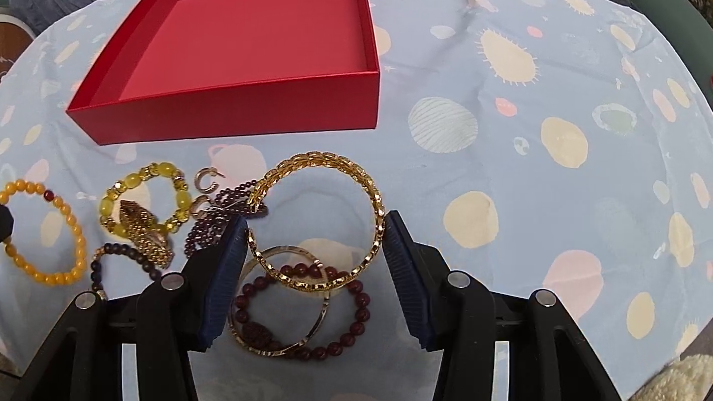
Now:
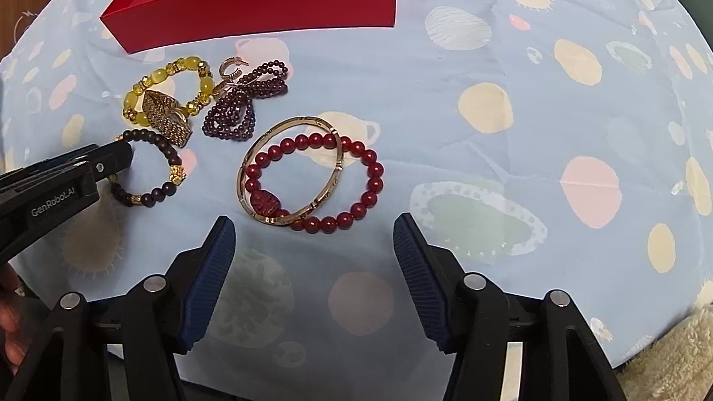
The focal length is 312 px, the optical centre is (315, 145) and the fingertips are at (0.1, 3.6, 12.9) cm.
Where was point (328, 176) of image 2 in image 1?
[317, 312]
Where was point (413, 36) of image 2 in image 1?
[397, 139]
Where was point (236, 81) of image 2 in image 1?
[214, 199]
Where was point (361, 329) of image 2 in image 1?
out of view
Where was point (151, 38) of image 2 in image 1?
[121, 133]
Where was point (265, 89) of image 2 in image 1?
[245, 212]
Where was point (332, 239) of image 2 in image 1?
[324, 366]
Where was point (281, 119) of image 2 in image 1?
[264, 247]
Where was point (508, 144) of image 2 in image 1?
[493, 256]
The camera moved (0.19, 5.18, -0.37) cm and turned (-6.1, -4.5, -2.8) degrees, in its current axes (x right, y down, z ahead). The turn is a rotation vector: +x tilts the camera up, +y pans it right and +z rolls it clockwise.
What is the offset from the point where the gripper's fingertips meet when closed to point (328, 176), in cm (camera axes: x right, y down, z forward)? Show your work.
Match in image 1: (317, 312)
Lens distortion: too large to triangulate
Estimated depth ≈ 15.6 cm
Right of the camera = (x − centre x) × depth ÷ focal length = (328 − 315) × 15.6 ÷ 312 = 0.6 cm
Down from the camera = (y − centre y) × depth ÷ focal length = (176 − 145) × 15.6 ÷ 312 = 1.5 cm
Offset = (right, down, depth) − fingertips = (0.6, 1.5, 15.6) − (0.1, 3.6, 12.9) = (0.5, -2.1, 2.7) cm
Is that point where the fingertips would close? no
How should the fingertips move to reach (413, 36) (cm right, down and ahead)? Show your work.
Match in image 1: (397, 139)
Lens distortion: too large to triangulate
Estimated depth ≈ 19.3 cm
Right of the camera ≈ 6.6 cm
Down from the camera ≈ -7.3 cm
Offset = (right, down, depth) − fingertips = (6.6, -7.3, 19.3) − (0.1, 3.6, 12.9) = (6.5, -10.9, 6.4) cm
Is that point where the fingertips would close? no
